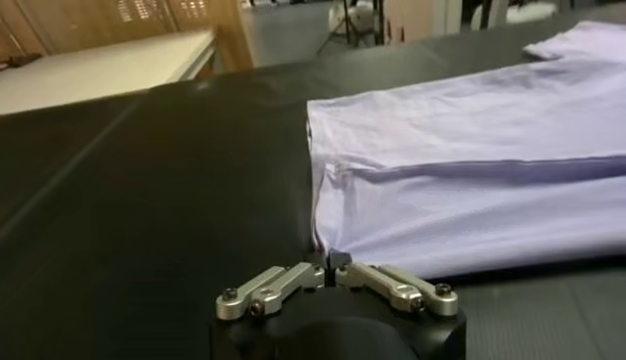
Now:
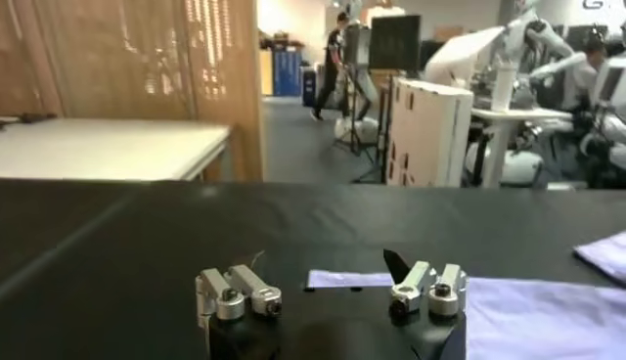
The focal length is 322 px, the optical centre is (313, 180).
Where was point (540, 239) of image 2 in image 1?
[514, 62]
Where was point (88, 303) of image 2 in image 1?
[125, 176]
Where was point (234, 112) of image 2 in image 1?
[213, 15]
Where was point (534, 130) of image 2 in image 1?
out of view
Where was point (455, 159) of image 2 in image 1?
[451, 19]
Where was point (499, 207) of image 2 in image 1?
[479, 44]
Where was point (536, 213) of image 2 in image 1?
[515, 42]
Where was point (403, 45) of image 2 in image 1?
out of view
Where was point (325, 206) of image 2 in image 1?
[311, 75]
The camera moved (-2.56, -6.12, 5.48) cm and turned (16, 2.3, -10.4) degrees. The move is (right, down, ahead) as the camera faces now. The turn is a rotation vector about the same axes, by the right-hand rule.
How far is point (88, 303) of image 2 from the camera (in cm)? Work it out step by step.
Same point in image 1: (125, 176)
Lens distortion: small
Corrected for the turn = (125, 176) rotated by (-16, -2.3, 10.4) degrees = (99, 231)
Parallax in y = 231 − 303 = -72 px
Pixels from centre = 231 − 180 = 51 px
Depth = (focal length × move down − pixels from centre × move ahead) ÷ parallax = (322 × (-6.12) − 51 × 5.48) ÷ (-72) = (-1970.64 − 279.48) ÷ (-72) = -2250.12 ÷ (-72) = 31.3 cm
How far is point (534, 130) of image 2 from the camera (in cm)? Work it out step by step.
Same point in image 1: out of view, so can't triangulate
Estimated depth ≈ 193.9 cm
